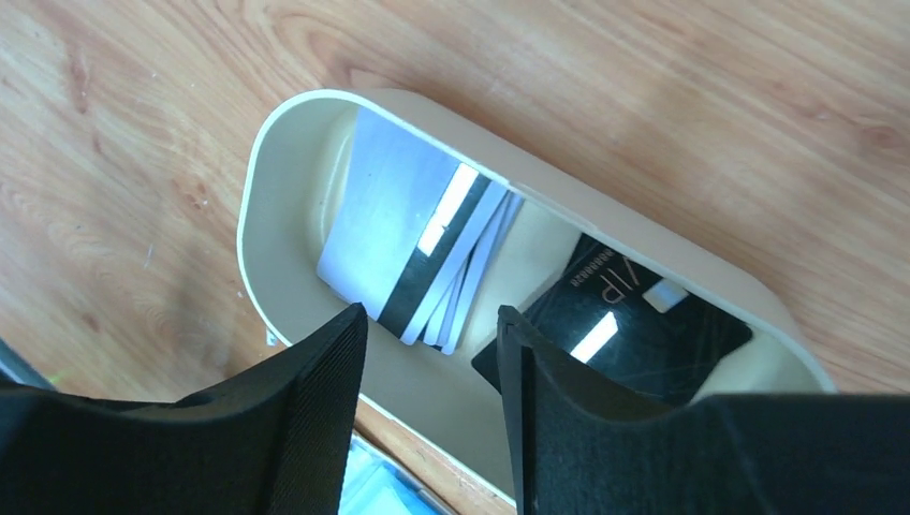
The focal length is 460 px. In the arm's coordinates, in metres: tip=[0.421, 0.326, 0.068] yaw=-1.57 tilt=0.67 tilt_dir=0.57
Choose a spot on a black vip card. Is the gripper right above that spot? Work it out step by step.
Black vip card: pixel (636, 327)
Going straight down, the gripper lands at: (466, 284)
Error right in the picture ~ 0.061 m
Error up in the picture ~ -0.006 m
Picture right, in the arm's axes = (cos(yaw), sin(yaw)) = (cos(-1.57), sin(-1.57)) = (0.001, -1.000)
Picture up, in the arm's axes = (-sin(yaw), cos(yaw)) = (1.000, 0.001)
Move = error right * picture right + error up * picture up = 0.061 * (0.001, -1.000) + (-0.006) * (1.000, 0.001) = (-0.006, -0.061) m
New position = tip + move = (0.421, 0.326) + (-0.006, -0.061) = (0.415, 0.265) m
Length of the move = sqrt((-0.006)**2 + (-0.061)**2) = 0.061 m
Lined up (within 0.02 m)? 0.061 >= 0.02, so no
